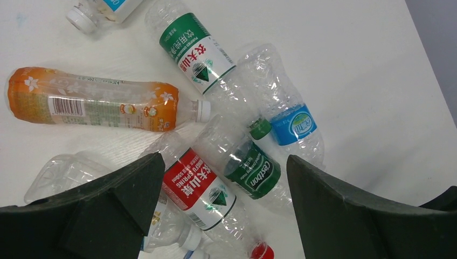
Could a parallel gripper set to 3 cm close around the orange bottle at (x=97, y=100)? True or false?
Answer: false
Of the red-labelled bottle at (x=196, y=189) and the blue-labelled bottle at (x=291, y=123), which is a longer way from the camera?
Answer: the blue-labelled bottle
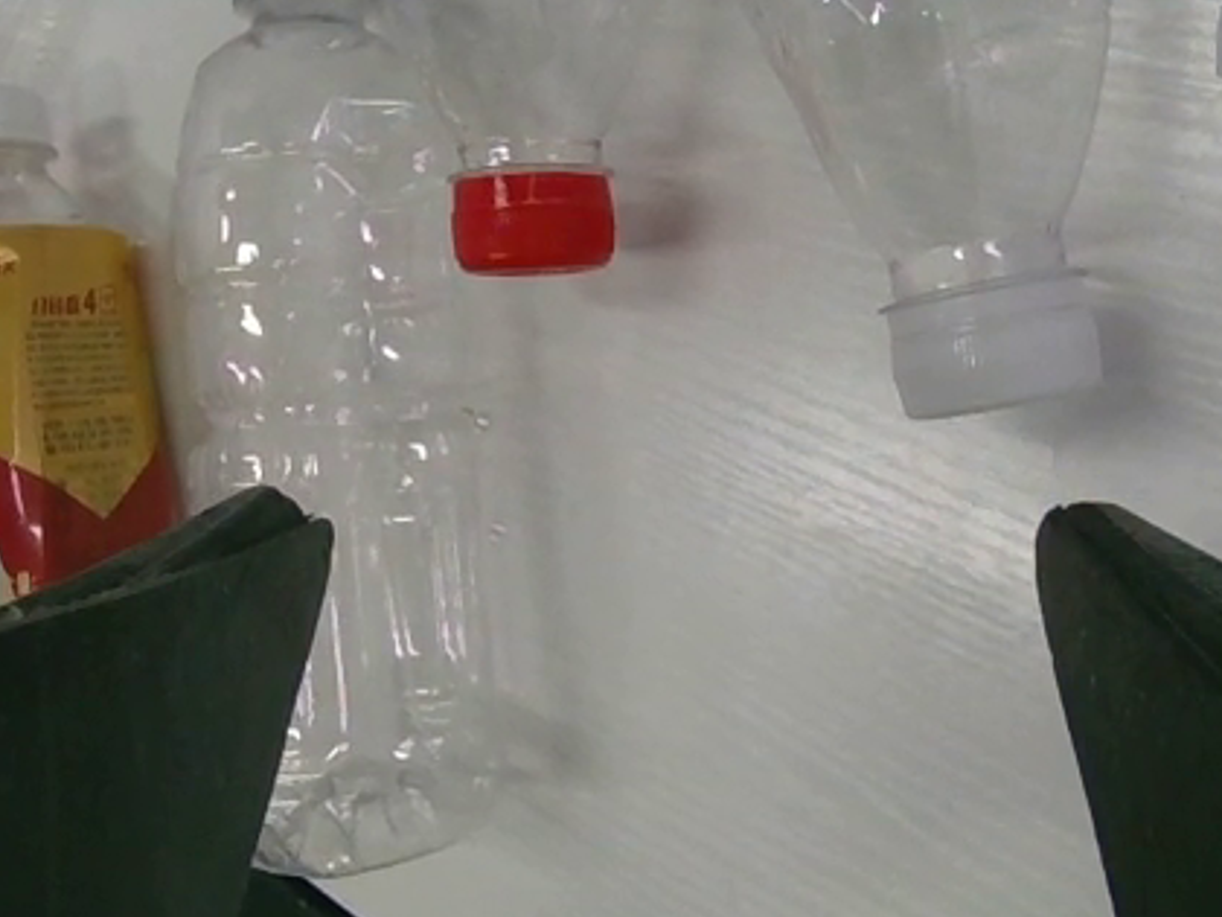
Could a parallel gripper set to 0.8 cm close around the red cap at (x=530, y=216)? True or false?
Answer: false
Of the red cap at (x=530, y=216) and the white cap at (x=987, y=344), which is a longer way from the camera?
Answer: the red cap
